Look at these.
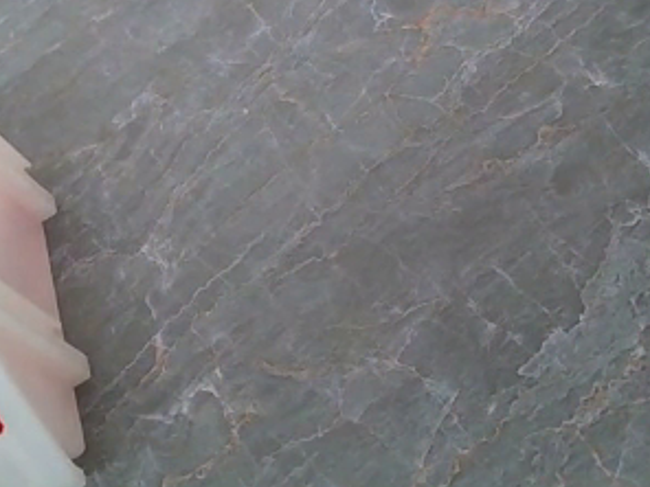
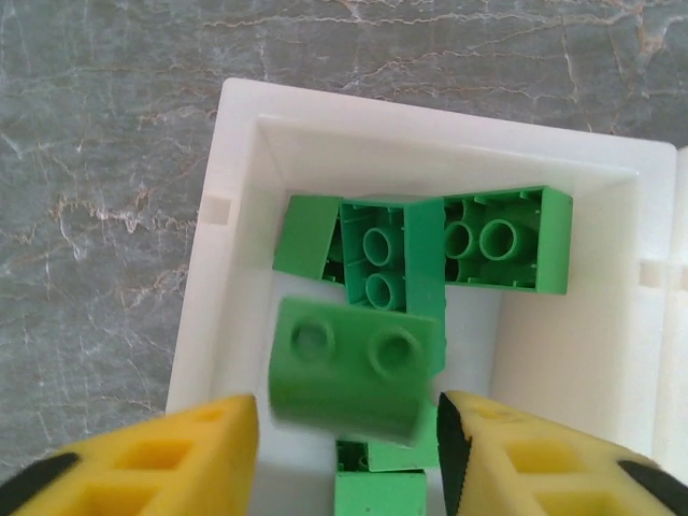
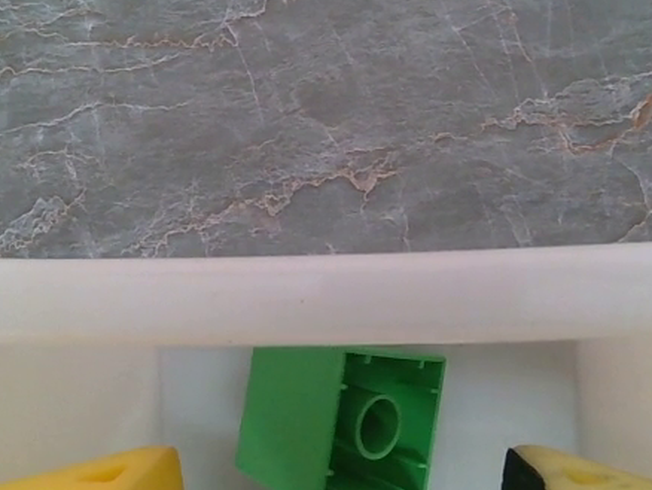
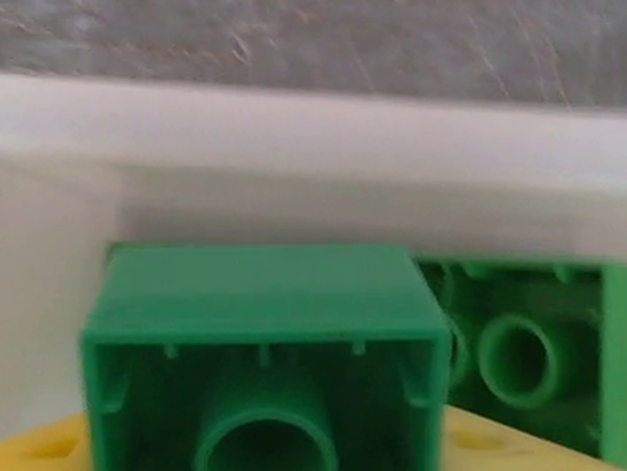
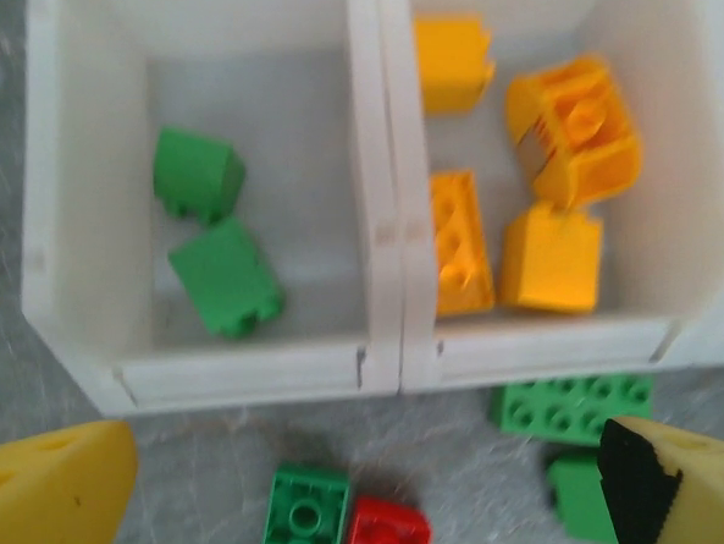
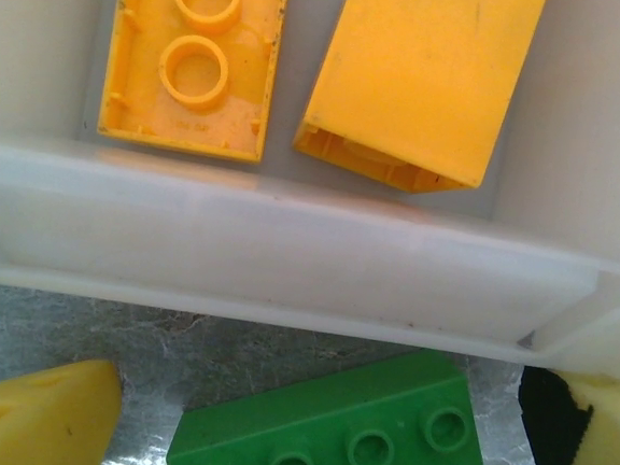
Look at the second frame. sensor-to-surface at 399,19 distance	19.2 cm.
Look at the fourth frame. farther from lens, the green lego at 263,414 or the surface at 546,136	The surface at 546,136.
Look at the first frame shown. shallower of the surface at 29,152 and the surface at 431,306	The surface at 431,306.
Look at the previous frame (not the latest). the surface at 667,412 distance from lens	22.8 cm.
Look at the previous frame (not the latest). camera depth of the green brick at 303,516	19.9 cm.
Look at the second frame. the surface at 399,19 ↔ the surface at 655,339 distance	16.5 cm.
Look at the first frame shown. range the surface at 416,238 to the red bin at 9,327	14.6 cm.
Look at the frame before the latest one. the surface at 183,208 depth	22.3 cm.
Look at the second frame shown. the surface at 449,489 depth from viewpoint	8.6 cm.
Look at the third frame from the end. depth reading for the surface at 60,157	9.2 cm.
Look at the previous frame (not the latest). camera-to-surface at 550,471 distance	21.3 cm.
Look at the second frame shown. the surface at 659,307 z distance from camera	10.6 cm.
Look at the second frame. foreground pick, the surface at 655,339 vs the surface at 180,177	The surface at 655,339.
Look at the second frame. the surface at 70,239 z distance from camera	18.2 cm.
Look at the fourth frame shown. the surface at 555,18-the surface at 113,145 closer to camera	The surface at 113,145.
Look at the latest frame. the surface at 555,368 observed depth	7.5 cm.
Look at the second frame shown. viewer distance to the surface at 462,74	19.1 cm.
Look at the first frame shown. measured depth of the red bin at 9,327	29.5 cm.
